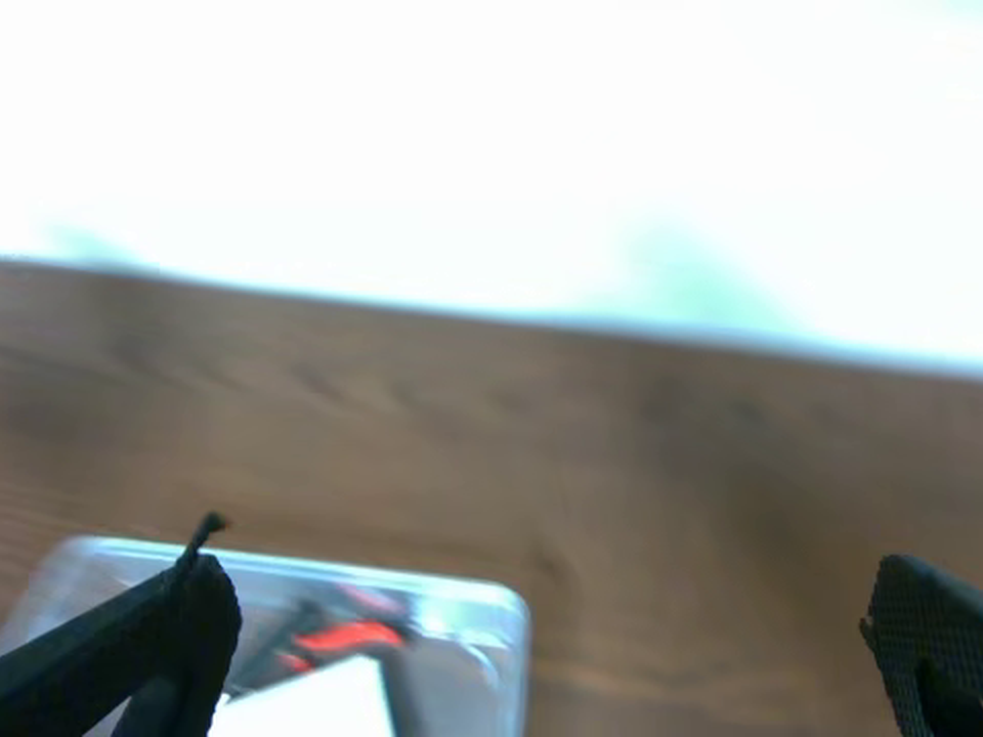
the container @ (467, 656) separation from fingertips (centimeters) = 44.4
